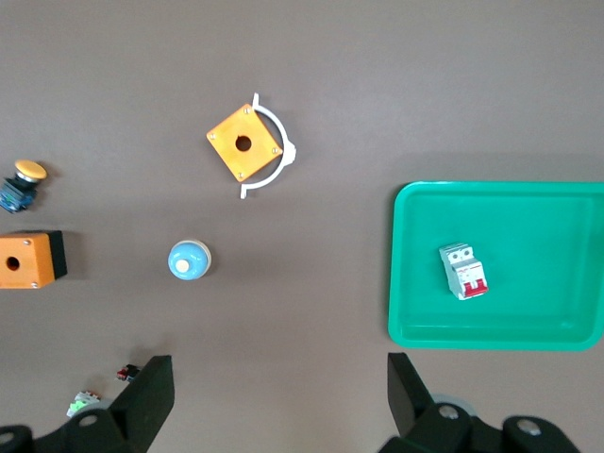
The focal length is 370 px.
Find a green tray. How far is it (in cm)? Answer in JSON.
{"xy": [535, 233], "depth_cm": 56.3}
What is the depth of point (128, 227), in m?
0.584
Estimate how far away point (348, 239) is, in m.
0.576
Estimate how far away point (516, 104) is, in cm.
52.7
